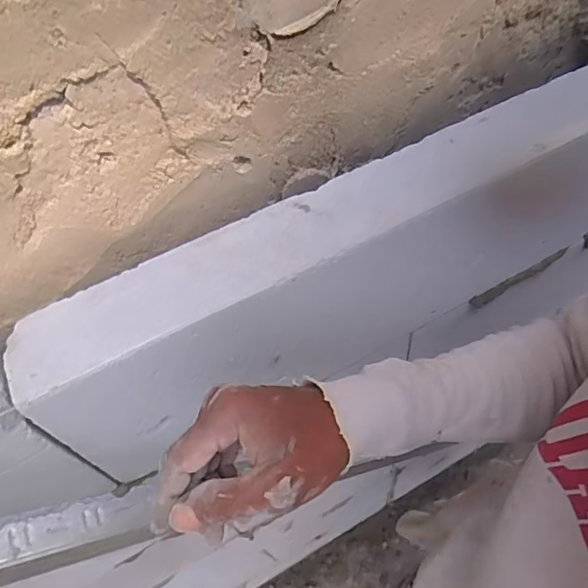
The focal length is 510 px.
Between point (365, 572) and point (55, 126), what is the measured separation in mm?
1349

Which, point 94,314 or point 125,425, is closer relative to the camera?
point 94,314

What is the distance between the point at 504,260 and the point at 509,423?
0.220m

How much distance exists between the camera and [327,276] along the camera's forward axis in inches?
16.19

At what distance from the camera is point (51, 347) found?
37.4 cm

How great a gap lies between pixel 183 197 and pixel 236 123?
78mm

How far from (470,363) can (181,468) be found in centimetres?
23.1

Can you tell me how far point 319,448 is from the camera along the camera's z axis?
31.4 cm

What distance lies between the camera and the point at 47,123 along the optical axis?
0.350 meters

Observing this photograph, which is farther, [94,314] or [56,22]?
[94,314]

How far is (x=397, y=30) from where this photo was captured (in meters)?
0.425

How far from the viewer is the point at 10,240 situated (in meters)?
0.399

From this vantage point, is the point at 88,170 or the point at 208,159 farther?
the point at 208,159

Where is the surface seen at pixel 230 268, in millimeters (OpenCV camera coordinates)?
(-48, -19, 393)

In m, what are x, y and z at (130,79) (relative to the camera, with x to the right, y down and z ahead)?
(-0.109, -0.143, 0.352)

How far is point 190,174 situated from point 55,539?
0.944 feet

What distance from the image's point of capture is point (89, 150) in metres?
0.375

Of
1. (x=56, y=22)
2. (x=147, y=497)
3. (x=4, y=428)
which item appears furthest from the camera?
(x=147, y=497)

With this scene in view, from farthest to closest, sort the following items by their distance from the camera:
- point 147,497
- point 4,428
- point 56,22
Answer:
point 147,497, point 4,428, point 56,22

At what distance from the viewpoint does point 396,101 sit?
1.585ft

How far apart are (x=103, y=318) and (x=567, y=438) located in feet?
1.101

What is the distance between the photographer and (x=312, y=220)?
0.417 m

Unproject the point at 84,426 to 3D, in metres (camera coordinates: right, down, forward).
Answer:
(-0.161, 0.103, 0.404)
